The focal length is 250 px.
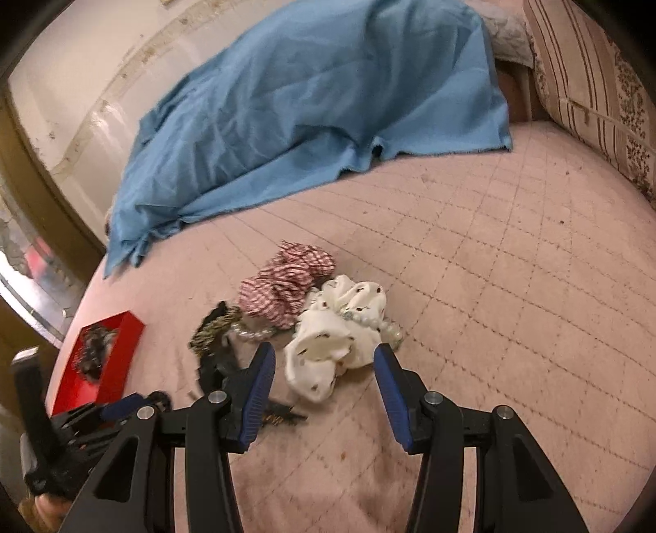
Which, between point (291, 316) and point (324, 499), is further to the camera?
point (291, 316)

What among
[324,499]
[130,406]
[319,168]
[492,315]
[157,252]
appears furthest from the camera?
[157,252]

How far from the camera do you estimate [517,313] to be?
0.135m

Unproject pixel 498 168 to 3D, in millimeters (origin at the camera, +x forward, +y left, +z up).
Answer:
(230, -214, 142)

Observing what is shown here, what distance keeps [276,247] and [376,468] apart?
24.2 centimetres

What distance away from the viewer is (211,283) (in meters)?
0.290

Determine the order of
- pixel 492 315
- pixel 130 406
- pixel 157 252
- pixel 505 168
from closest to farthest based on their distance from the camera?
pixel 492 315 → pixel 130 406 → pixel 505 168 → pixel 157 252

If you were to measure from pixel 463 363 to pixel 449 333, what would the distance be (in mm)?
23

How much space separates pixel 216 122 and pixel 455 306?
0.446 meters

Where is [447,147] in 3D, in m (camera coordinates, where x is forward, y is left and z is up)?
(0.295, -0.181, 0.198)

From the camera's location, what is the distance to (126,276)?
45.6cm

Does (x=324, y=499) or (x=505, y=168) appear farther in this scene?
(x=505, y=168)

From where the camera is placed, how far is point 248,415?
0.235 feet

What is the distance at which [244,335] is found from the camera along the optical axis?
213 millimetres

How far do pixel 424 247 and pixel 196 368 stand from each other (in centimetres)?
24.0

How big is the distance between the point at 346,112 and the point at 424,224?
235 mm

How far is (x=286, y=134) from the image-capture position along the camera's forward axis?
1.159 ft

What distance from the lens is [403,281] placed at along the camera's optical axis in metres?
0.192

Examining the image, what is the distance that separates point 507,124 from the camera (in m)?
0.251

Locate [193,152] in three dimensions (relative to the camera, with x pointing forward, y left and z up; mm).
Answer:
(376, 241, 244)

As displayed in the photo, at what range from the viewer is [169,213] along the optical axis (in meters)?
0.490

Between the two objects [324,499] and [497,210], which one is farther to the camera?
[497,210]

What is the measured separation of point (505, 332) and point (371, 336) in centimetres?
9.2
